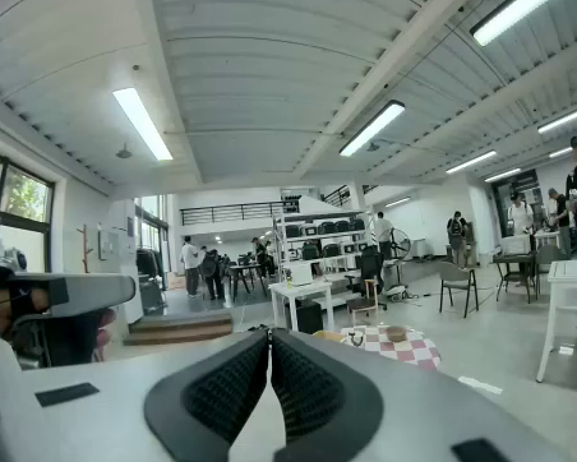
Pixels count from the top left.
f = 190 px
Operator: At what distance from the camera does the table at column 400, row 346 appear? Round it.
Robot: The distance from the camera to the table at column 400, row 346 comes out to 0.8 meters.
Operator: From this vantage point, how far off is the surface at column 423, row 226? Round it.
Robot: The distance between the lens and the surface at column 423, row 226 is 5.2 meters.
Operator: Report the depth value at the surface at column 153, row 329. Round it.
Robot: The surface at column 153, row 329 is at a depth of 2.6 meters.
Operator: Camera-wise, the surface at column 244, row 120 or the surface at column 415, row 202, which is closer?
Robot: When the surface at column 244, row 120 and the surface at column 415, row 202 are compared by distance to the camera, the closer is the surface at column 244, row 120.
